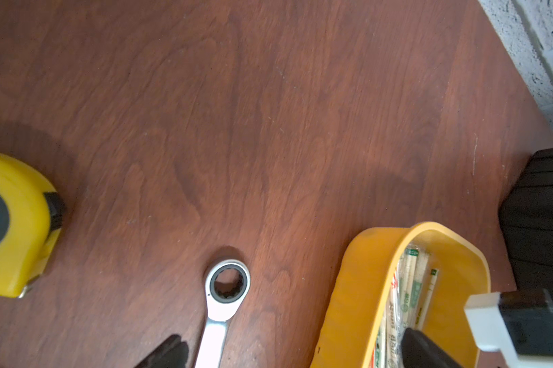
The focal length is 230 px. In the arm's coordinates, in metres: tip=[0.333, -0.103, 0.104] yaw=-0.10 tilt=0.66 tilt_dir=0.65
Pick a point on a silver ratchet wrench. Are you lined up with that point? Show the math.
Silver ratchet wrench: at (224, 303)
Spot straight below the gripper: (244, 278)
Offset right in the picture ~ -0.015 m
Offset up in the picture ~ -0.014 m
Picture right, in the arm's axes = (cos(yaw), sin(yaw)) = (cos(-0.10), sin(-0.10)) = (0.995, -0.100)
Picture up, in the arm's axes = (-sin(yaw), cos(yaw)) = (0.100, 0.995)
Move = offset right * picture right + offset up * picture up = -0.015 * (0.995, -0.100) + (-0.014) * (0.100, 0.995) = (-0.016, -0.012) m
Goal = tip + move = (0.333, -0.103) + (-0.016, -0.012) = (0.317, -0.115) m
Length of the move = sqrt((-0.016)**2 + (-0.012)**2) = 0.02000 m
Lined up (within 0.02 m)? 0.02000 >= 0.02, so no
